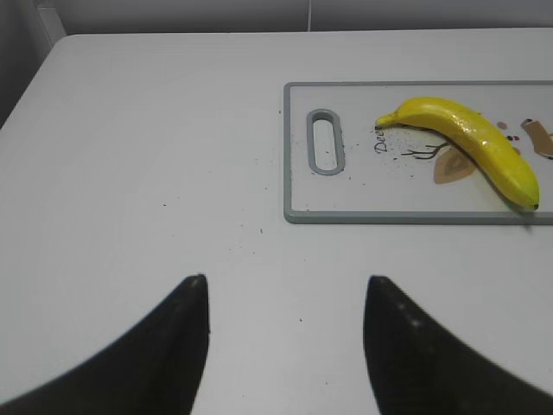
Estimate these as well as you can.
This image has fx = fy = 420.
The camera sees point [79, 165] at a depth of 474 mm.
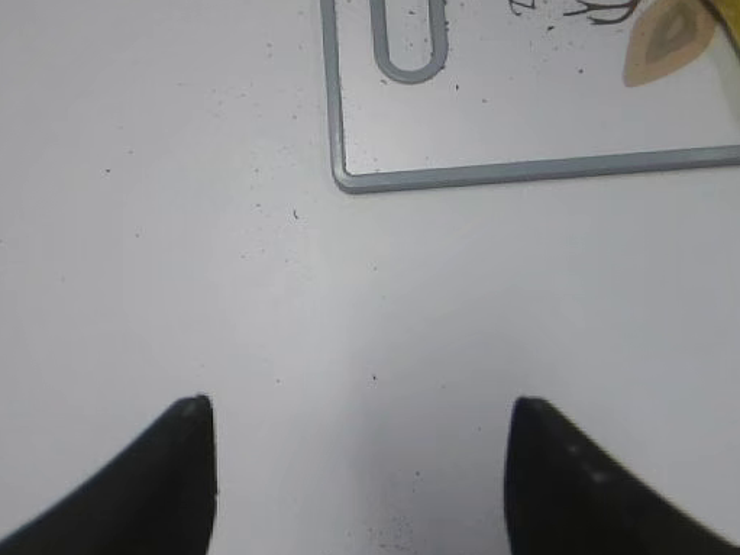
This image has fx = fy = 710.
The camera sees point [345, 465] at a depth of 366 mm.
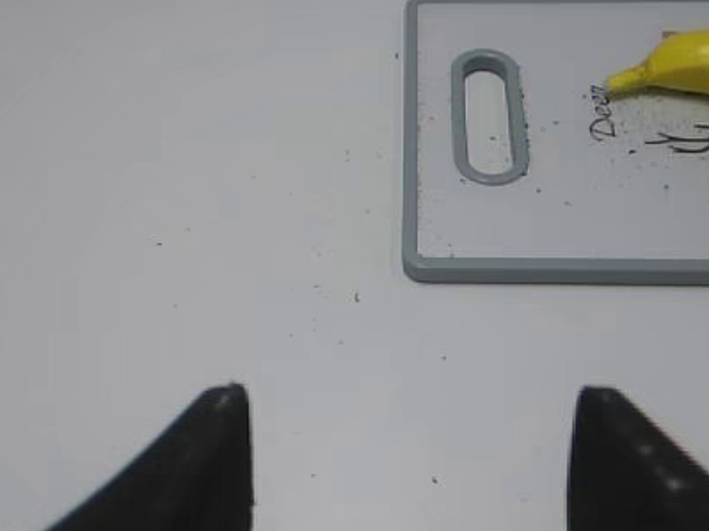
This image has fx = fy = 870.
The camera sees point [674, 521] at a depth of 83 mm.
